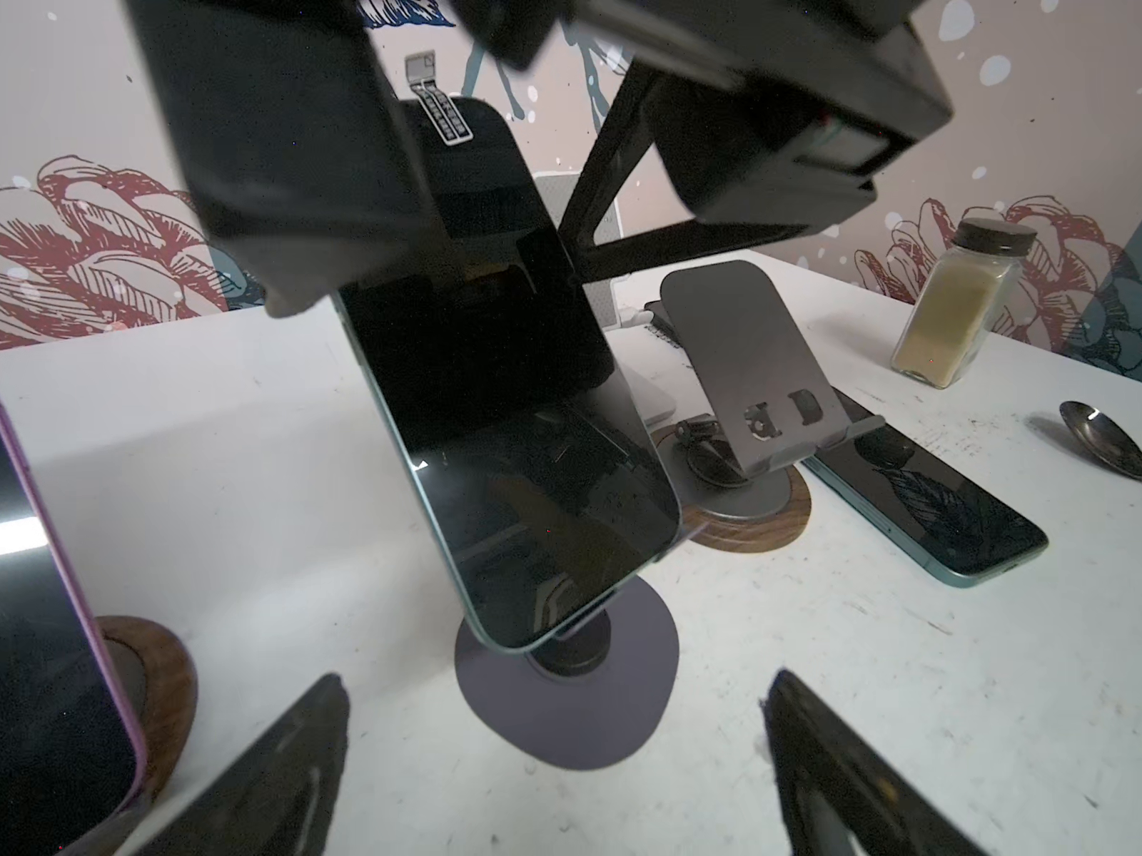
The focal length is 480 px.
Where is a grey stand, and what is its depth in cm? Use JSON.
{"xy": [577, 711], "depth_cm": 16.8}
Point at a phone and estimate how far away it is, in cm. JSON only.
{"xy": [938, 515], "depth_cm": 24.4}
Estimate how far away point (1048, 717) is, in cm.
17.3
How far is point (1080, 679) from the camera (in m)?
0.19
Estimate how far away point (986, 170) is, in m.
0.48
